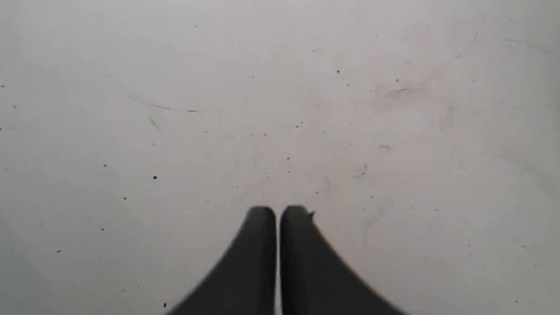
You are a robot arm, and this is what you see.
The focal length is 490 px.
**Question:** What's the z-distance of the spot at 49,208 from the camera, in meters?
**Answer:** 0.229 m

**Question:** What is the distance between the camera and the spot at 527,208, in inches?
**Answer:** 10.7 in

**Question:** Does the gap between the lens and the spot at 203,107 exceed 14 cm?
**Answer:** yes

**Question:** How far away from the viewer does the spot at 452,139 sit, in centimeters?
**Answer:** 25.8 cm

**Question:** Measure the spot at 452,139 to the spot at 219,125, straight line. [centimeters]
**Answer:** 12.0 cm

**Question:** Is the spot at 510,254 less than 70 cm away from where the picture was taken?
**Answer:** yes

